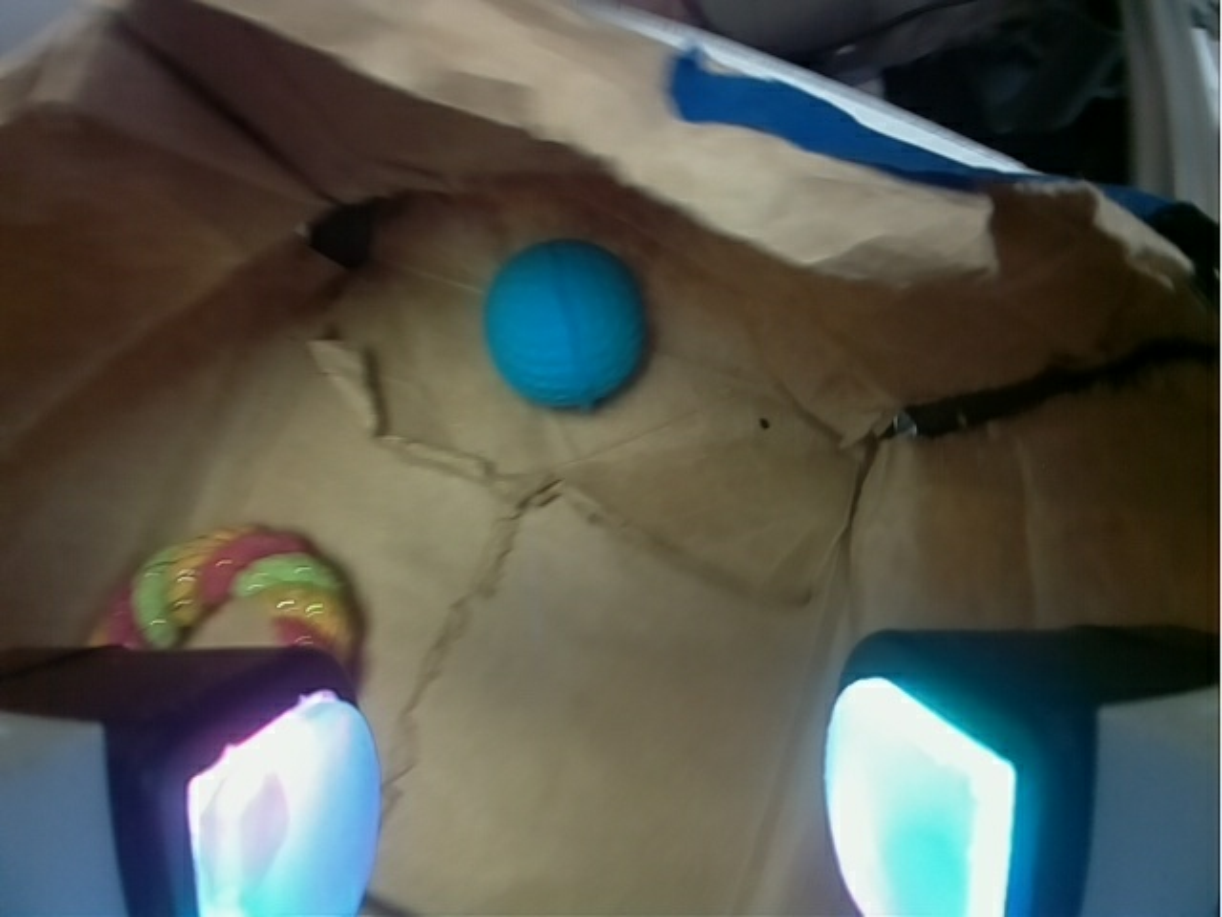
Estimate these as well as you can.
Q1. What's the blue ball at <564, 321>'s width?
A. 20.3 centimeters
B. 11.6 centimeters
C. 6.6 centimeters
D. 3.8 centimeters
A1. D

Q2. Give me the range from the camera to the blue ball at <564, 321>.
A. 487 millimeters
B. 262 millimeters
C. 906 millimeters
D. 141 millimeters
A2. D

